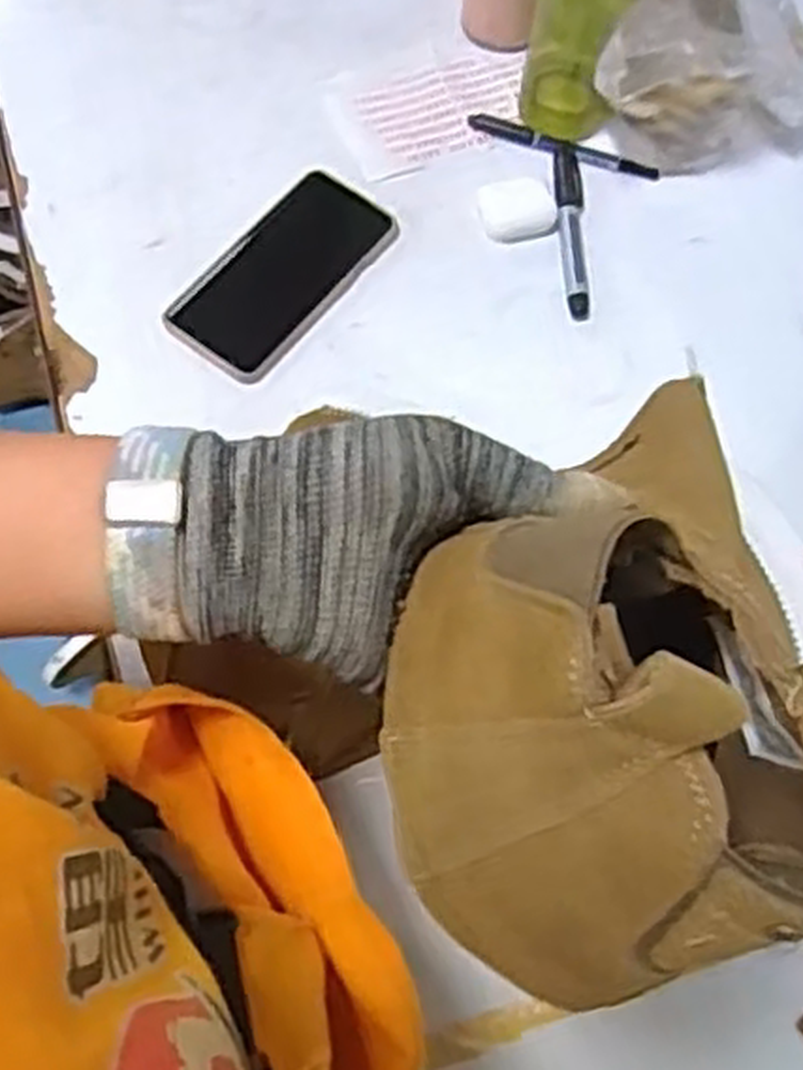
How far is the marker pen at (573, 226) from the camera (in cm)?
77.5
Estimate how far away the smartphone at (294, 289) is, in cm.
74.9
